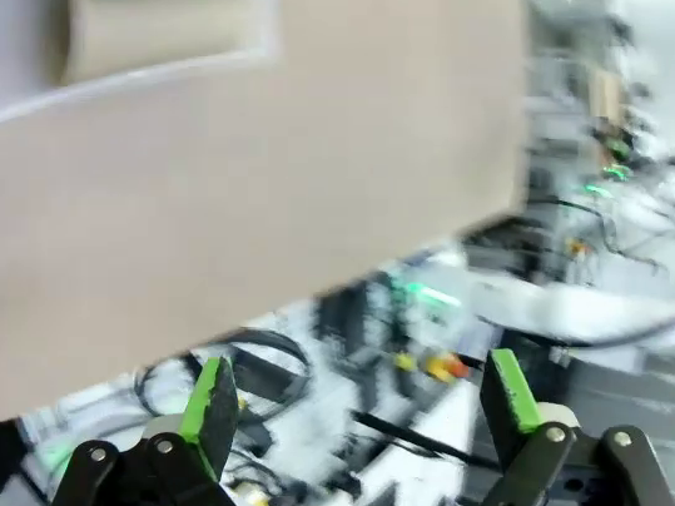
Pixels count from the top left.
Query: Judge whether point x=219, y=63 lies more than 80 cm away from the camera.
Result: nope
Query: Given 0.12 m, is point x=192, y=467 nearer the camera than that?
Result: yep
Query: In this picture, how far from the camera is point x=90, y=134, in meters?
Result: 0.33
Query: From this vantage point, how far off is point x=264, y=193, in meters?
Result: 0.49
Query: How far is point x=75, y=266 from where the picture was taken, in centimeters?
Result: 34
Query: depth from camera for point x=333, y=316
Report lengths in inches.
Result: 32
